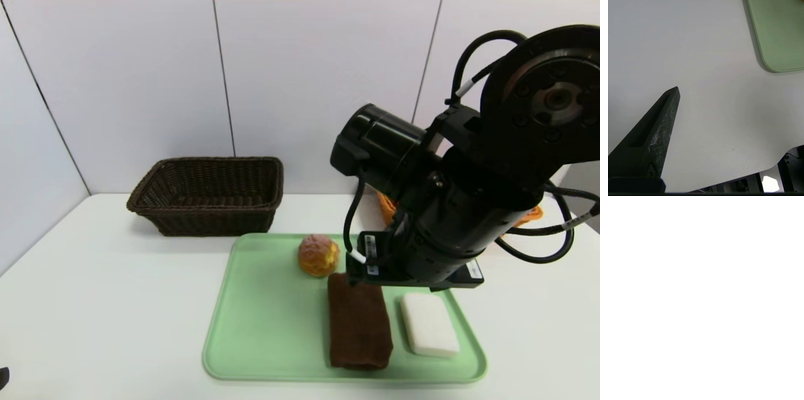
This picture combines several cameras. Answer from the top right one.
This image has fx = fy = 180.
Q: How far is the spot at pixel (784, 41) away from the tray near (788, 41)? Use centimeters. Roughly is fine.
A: Estimated: 1cm.
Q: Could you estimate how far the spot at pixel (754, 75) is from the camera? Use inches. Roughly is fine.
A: It's roughly 13in from the lens.
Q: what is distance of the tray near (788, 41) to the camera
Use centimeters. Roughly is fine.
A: Maybe 35cm.
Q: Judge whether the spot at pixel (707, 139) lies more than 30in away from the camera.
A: No
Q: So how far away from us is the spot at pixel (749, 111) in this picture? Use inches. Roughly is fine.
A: 12in from the camera.
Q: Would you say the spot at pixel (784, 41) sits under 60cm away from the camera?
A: Yes
